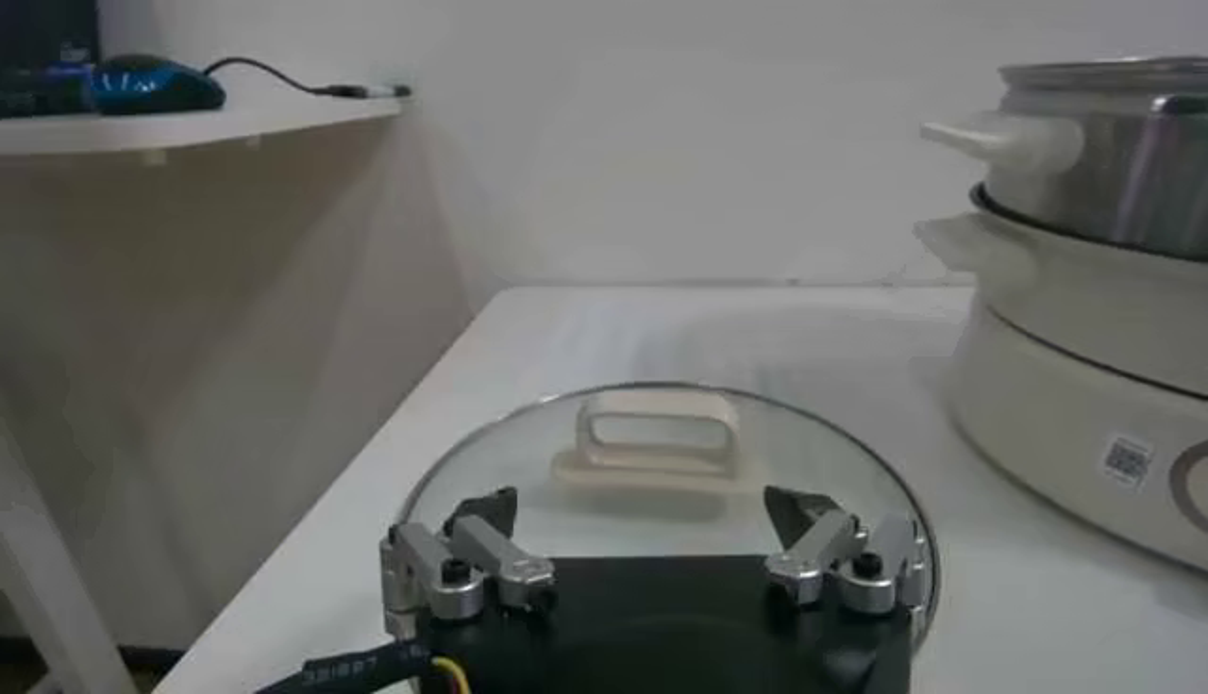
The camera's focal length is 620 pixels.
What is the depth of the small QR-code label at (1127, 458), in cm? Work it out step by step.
Actual span: about 2.2 cm
Opposite edges: (1118, 481), (1136, 439)
Span in pixels = sqrt((1136 - 1118)^2 + (481 - 439)^2) = 46 px
Depth = focal length * actual span / span in pixels = 620 * 2.2 / 46 = 29.7 cm
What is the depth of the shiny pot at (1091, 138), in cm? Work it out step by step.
Actual span: about 7.7 cm
Opposite edges: (1065, 65), (1065, 232)
Span in pixels = 232 - 65 = 167 px
Depth = focal length * actual span / span in pixels = 620 * 7.7 / 167 = 28.6 cm
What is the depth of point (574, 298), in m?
0.666
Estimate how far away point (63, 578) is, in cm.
87.0
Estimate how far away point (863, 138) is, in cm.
61.0
